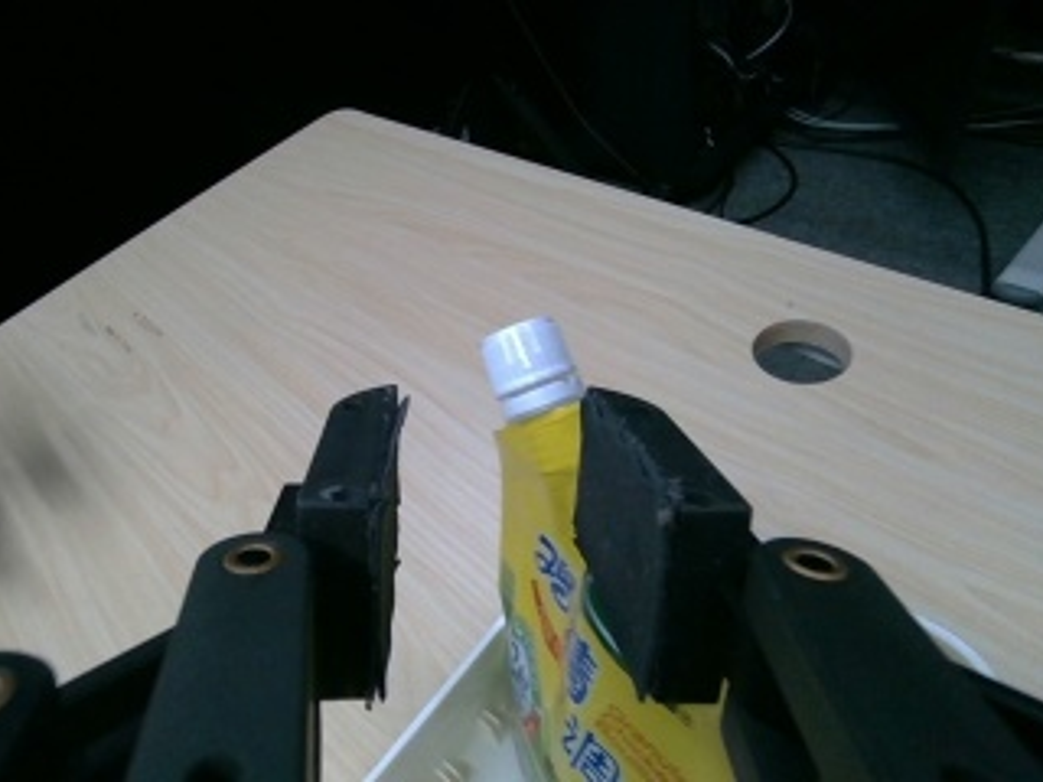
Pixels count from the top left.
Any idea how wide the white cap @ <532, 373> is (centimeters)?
Probably around 1.9 centimeters.
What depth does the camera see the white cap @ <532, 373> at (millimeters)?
Approximately 158 millimeters.
